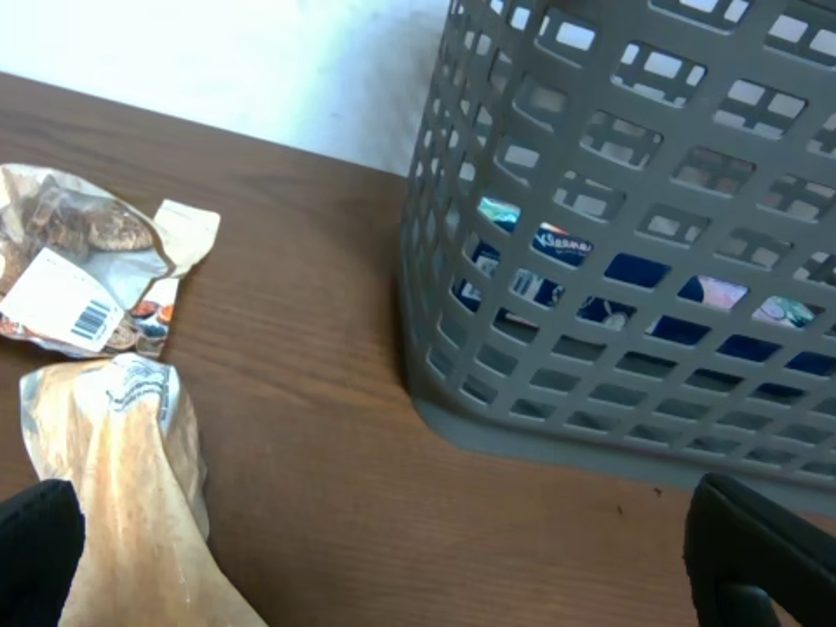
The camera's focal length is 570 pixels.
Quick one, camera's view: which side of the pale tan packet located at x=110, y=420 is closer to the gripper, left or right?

right

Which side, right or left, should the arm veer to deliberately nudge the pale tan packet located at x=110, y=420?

left

